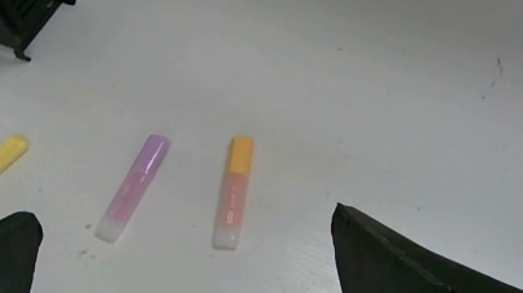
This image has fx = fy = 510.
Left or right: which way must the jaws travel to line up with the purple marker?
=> Left
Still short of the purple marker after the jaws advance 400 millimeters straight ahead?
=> No
